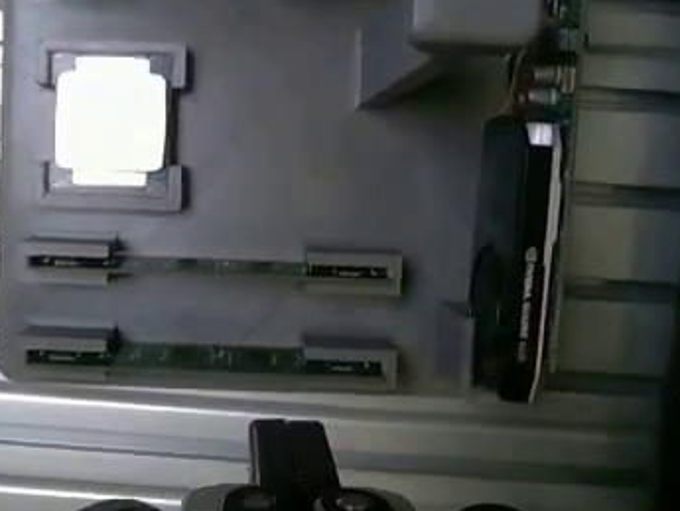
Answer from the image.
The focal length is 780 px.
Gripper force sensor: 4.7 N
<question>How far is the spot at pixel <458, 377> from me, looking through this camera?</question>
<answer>29.7 centimetres</answer>
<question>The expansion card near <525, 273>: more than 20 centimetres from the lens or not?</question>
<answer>yes</answer>
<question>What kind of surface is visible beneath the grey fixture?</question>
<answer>A ribbed metal surface</answer>
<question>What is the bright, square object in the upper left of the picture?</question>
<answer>A computer processor</answer>
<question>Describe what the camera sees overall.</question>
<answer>A grey fixture holds several computer parts, including a square metal-topped chip, two thin green circuit boards held in end slots, and a black card standing upright. The fixture rests on a ribbed metal surface, and a dark gripper pokes in from the bottom edge.</answer>
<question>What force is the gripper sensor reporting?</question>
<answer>The gripper force sensor reports 4.7 N.</answer>
